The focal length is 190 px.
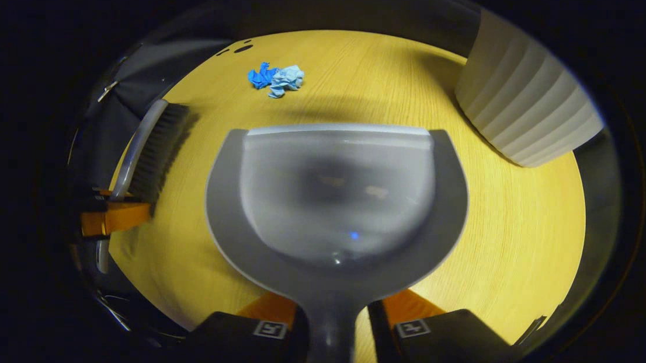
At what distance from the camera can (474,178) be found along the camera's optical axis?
0.480ft

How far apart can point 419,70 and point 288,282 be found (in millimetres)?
364

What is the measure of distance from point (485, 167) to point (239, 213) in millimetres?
258

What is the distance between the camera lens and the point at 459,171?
121 millimetres

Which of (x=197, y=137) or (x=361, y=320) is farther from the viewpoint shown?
(x=197, y=137)

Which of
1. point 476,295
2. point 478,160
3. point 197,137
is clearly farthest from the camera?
point 197,137

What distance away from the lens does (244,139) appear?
0.560 ft

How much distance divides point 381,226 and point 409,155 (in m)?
0.076

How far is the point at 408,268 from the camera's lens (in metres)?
0.104

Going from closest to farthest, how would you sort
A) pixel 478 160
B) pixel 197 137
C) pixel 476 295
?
1. pixel 476 295
2. pixel 478 160
3. pixel 197 137

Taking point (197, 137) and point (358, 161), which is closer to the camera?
point (358, 161)

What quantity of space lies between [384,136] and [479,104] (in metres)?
0.137

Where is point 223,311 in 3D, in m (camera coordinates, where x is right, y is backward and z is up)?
(-0.104, -0.120, -0.142)

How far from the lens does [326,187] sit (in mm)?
155

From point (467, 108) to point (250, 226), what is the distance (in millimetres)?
284

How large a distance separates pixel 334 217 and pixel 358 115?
0.127 metres

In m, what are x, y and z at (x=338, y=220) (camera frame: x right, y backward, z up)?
(0.012, -0.143, -0.035)

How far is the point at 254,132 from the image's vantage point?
17.0 cm

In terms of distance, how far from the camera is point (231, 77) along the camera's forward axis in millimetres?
256

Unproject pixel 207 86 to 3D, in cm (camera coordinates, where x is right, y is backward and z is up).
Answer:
(-22.3, -25.9, 21.2)

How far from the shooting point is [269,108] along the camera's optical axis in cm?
20.7

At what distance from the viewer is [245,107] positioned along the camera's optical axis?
0.214 m

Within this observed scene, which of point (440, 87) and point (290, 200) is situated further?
point (440, 87)
